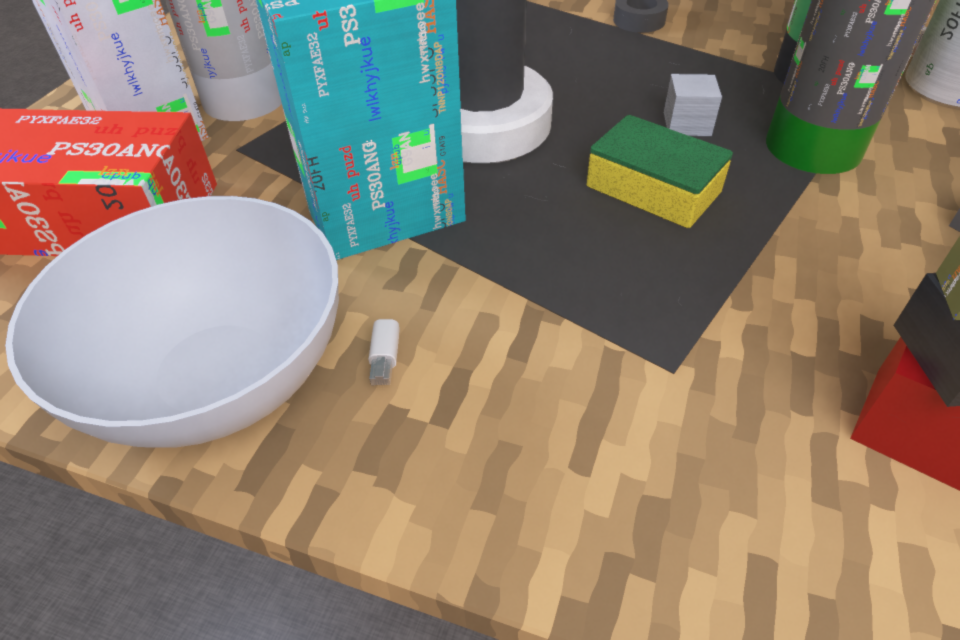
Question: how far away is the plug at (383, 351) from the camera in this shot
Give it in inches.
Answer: 16.1in

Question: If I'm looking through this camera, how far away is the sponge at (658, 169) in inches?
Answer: 19.2in

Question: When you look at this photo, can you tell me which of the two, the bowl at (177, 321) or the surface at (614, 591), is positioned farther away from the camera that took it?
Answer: The bowl at (177, 321)

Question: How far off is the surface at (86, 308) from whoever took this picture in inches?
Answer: 16.0in

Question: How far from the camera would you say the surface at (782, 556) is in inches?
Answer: 13.2in

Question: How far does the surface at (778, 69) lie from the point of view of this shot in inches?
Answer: 25.2in

